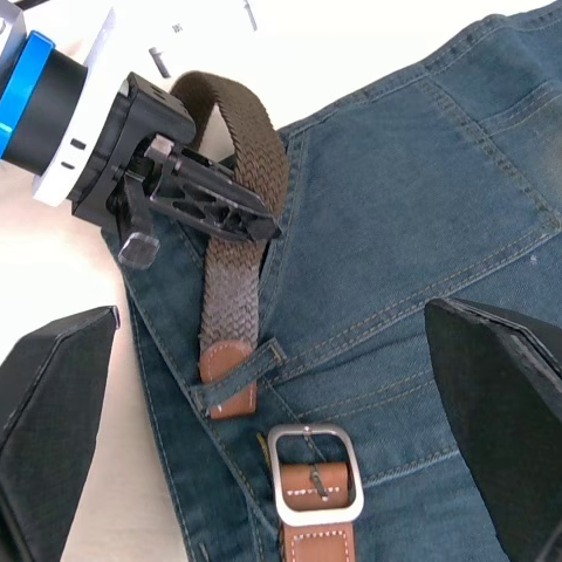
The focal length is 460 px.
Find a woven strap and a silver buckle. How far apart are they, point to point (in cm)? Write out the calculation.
Woven strap: pixel (260, 170), depth ≈ 24.6 cm
Silver buckle: pixel (294, 518), depth ≈ 20.3 cm
Difference across the image ≈ 16.5 cm
Depth difference = 24.6 − 20.3 = 4.3 cm
Total distance = √(difference across the image² + depth difference²) = √(16.5² + 4.3²) = 17.1 cm
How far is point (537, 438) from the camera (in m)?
0.063
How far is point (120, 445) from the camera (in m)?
0.252
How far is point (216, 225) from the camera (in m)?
0.232
